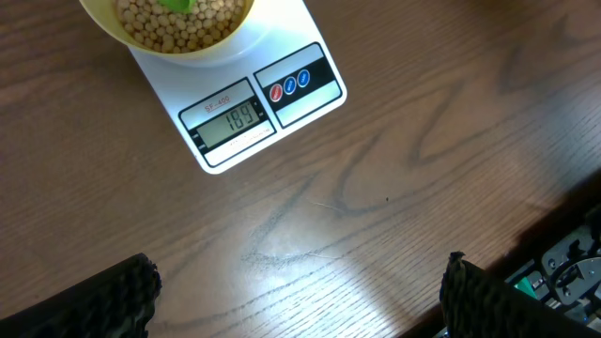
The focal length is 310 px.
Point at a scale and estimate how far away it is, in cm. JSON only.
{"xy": [238, 103], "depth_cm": 26.7}
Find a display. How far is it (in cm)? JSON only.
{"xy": [235, 121], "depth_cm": 27.0}
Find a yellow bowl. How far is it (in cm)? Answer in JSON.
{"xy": [192, 60], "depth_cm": 24.2}
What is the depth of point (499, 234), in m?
0.347
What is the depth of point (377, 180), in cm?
31.7
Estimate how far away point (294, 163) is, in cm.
29.9
